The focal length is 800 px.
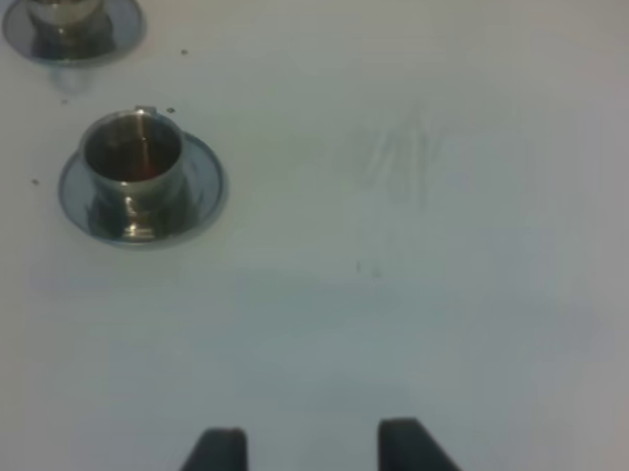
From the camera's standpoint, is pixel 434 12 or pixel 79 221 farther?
pixel 434 12

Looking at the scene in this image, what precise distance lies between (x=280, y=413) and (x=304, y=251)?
105 millimetres

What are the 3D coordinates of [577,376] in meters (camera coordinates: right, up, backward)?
(0.136, -0.074, -0.423)

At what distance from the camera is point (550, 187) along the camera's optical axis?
0.511 metres

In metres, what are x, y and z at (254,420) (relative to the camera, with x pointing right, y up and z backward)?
(-0.030, -0.092, -0.395)

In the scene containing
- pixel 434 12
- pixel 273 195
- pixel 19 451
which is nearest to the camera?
pixel 19 451

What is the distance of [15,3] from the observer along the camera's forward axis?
58.7cm

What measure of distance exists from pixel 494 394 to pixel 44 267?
0.253 metres

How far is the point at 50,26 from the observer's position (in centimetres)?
54.6

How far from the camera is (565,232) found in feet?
1.601

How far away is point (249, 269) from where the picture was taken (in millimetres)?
455

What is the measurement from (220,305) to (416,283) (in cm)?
11.1

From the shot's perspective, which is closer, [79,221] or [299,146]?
[79,221]

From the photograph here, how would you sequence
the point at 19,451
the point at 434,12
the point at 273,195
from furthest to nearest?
1. the point at 434,12
2. the point at 273,195
3. the point at 19,451

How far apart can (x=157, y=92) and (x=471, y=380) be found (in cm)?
28.4

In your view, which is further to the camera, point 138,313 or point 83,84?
point 83,84

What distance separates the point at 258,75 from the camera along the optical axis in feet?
1.842

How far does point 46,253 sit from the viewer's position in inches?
17.76

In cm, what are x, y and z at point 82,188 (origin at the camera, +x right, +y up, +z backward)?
(-13.9, 2.8, -47.6)

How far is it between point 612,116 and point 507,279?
0.170 meters

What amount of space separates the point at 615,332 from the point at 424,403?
0.118 metres

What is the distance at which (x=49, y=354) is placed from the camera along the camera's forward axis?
41.0 centimetres

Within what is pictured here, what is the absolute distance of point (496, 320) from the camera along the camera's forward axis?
443 millimetres
